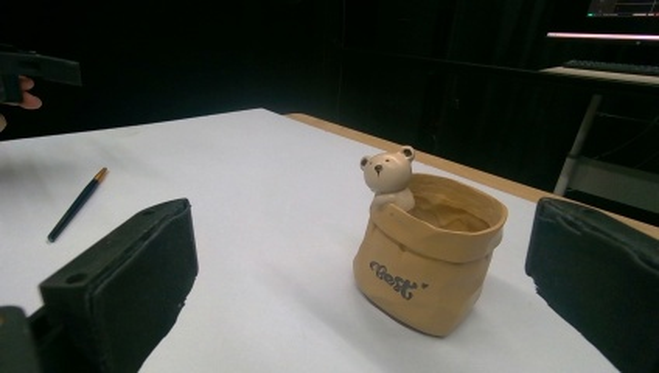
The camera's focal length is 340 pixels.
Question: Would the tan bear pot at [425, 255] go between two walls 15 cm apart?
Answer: yes

